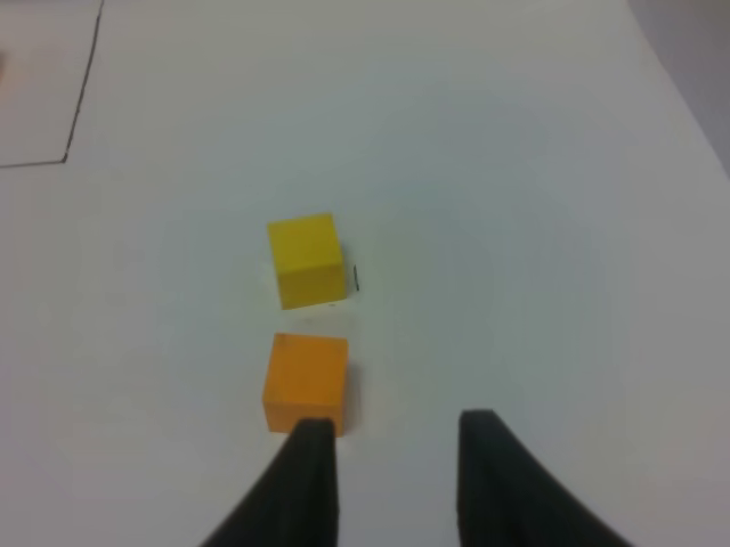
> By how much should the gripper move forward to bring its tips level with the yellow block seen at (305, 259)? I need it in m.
0.283 metres
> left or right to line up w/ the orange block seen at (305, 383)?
left
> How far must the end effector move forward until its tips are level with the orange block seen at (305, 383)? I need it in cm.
21.3 centimetres
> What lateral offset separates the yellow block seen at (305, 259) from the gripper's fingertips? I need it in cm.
left by 3.1 centimetres
